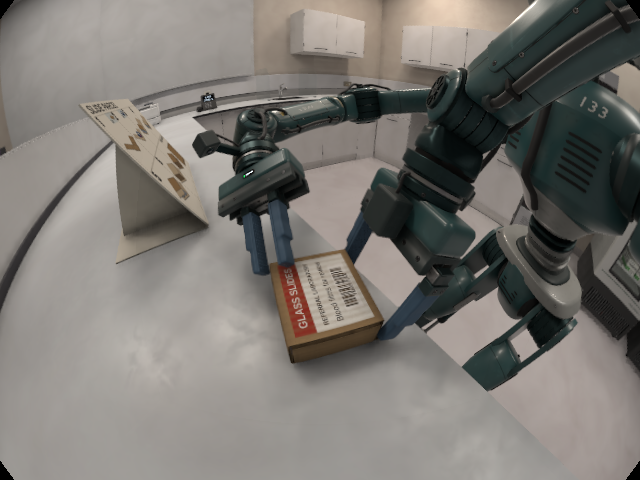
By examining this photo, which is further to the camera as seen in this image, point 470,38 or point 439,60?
point 439,60

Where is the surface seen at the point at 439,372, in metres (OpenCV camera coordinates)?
(0.124, 0.137, 0.194)

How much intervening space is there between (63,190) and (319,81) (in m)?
3.27

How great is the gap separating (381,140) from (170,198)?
325.1 cm

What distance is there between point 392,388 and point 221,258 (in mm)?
278

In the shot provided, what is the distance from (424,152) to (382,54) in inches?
170.41

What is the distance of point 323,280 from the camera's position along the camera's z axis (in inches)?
9.46

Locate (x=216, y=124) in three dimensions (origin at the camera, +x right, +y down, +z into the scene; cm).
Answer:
(-100.4, -112.0, 193.0)

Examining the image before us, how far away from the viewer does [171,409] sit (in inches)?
6.01

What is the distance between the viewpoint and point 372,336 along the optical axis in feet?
0.71

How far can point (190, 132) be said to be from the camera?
3.590ft

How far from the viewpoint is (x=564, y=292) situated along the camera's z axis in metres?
0.29

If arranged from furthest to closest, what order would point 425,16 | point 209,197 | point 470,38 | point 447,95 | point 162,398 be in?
point 425,16
point 470,38
point 209,197
point 162,398
point 447,95

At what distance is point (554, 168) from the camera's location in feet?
0.61

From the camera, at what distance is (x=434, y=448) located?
0.13 meters

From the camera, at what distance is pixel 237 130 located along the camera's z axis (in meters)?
0.30

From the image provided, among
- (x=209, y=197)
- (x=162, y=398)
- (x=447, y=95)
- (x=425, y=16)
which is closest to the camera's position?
(x=447, y=95)

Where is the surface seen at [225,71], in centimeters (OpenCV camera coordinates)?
(-110.3, -196.7, 208.5)

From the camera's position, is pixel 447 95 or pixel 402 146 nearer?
pixel 447 95

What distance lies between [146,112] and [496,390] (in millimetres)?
3407

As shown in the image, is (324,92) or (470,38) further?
(324,92)

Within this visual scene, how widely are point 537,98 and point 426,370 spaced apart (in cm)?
24.9

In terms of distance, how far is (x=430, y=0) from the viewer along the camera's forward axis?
1814 millimetres
